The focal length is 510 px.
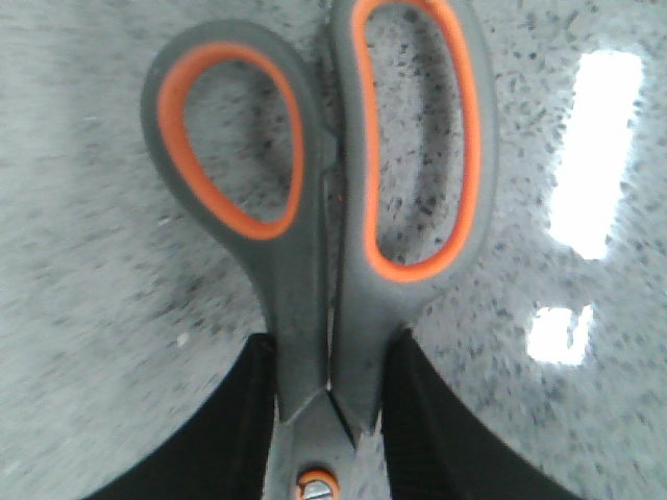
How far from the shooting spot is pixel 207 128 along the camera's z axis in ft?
0.501

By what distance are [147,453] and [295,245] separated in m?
0.117

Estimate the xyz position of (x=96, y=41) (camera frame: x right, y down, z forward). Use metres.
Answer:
(-0.070, -0.055, 0.153)

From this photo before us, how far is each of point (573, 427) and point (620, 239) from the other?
0.058 metres

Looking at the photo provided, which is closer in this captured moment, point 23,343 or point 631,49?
point 631,49

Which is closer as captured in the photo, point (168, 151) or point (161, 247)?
point (168, 151)

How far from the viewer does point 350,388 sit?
0.114 m

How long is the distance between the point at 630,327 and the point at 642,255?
2.1 centimetres

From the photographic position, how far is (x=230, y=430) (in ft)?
0.251

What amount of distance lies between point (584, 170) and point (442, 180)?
37 mm

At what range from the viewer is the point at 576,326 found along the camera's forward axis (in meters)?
0.147

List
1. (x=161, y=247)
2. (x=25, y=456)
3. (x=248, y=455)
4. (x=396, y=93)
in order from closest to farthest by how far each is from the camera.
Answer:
(x=248, y=455) → (x=396, y=93) → (x=161, y=247) → (x=25, y=456)

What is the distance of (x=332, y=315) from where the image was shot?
0.124 meters

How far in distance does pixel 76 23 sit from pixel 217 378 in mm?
117

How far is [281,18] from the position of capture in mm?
142

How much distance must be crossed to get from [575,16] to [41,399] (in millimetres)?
208

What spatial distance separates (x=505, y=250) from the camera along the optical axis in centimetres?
14.6

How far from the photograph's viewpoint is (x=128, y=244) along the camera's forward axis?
0.165m

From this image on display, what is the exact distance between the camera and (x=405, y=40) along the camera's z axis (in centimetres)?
13.8

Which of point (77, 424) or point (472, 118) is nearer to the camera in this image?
point (472, 118)

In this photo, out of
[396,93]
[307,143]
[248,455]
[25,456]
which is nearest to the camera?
[248,455]

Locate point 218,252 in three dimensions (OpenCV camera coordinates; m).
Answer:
(-0.036, 0.007, 0.161)

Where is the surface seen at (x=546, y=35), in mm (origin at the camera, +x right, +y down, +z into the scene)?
(54, -50, 133)
